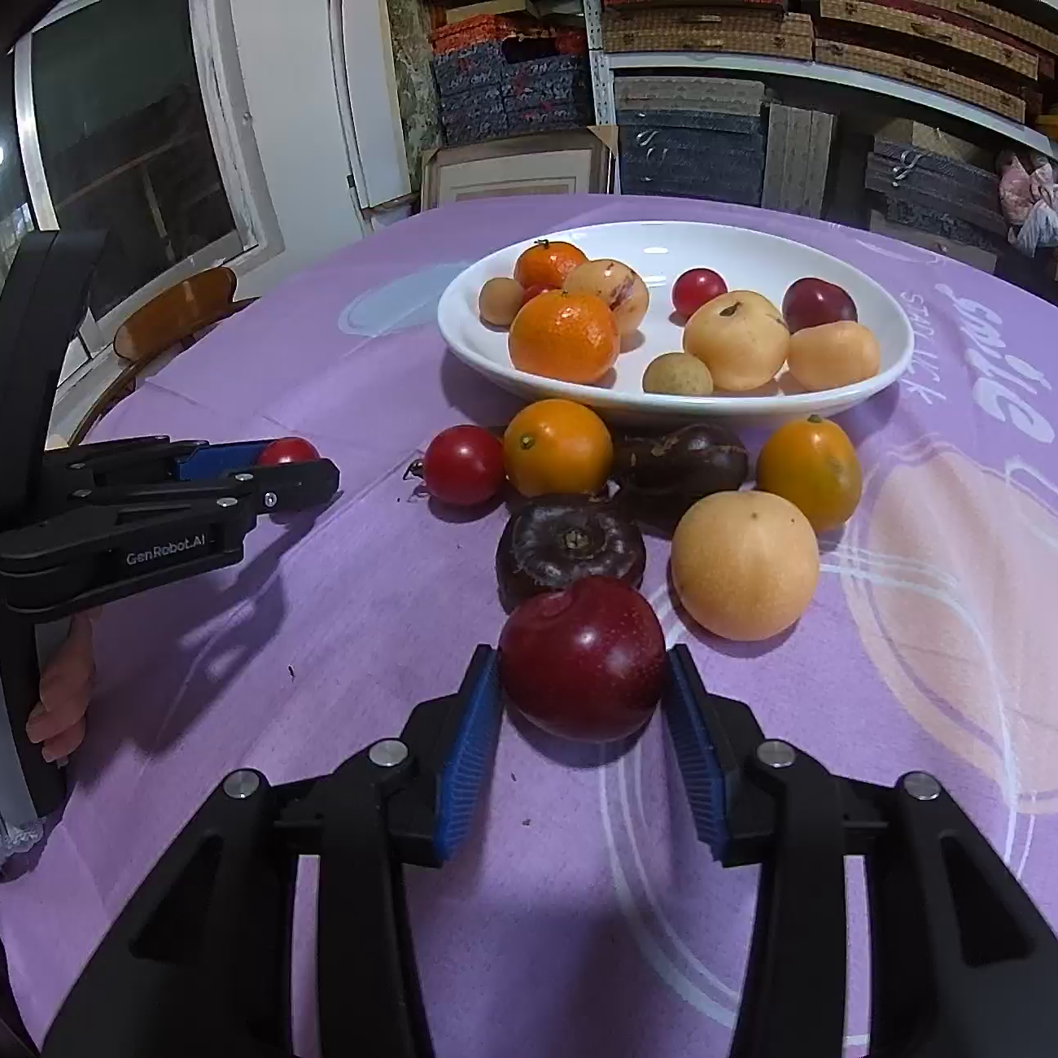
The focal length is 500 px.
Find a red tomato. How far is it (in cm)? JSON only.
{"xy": [462, 464], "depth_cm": 17.2}
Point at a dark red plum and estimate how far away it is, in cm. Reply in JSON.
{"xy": [584, 658], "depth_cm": 10.3}
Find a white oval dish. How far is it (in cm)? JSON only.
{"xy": [749, 247], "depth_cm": 30.1}
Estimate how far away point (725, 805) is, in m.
0.067
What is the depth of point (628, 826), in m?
0.110
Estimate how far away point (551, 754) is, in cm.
12.5
